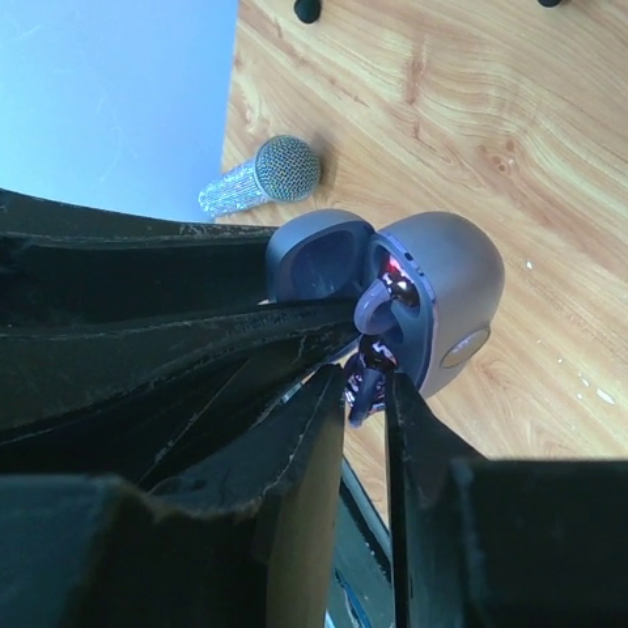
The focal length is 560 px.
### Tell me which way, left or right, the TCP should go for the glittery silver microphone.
left

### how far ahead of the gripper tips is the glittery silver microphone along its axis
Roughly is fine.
26 centimeters

